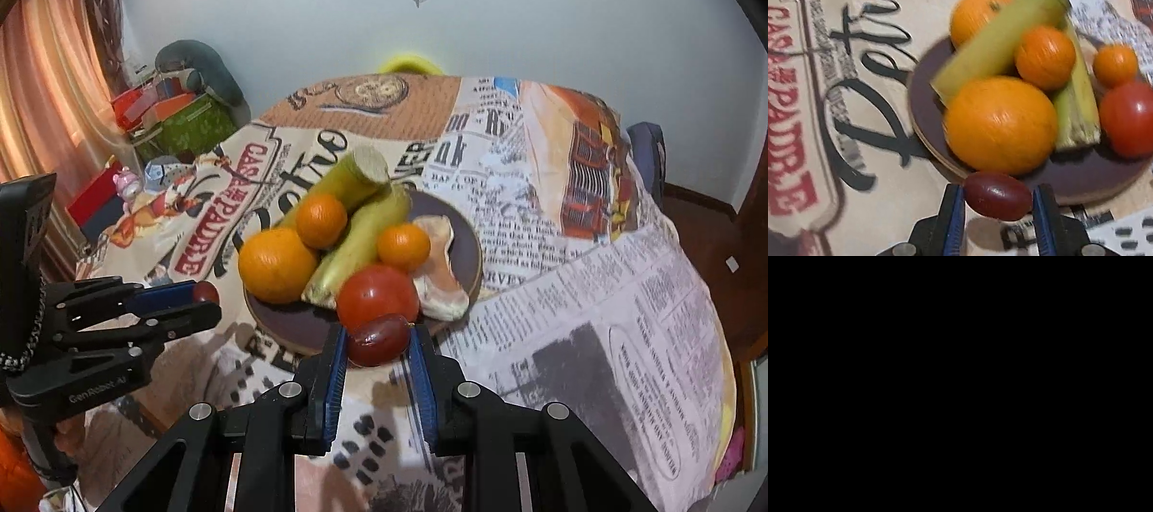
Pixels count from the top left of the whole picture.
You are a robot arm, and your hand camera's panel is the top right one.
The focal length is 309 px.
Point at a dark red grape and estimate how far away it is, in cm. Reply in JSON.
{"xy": [998, 196], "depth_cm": 11.5}
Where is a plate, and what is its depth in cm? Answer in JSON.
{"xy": [925, 98], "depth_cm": 20.9}
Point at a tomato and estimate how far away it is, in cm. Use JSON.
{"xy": [1133, 118], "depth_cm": 17.3}
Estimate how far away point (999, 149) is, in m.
0.15
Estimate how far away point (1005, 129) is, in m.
0.15
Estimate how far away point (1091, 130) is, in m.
0.18
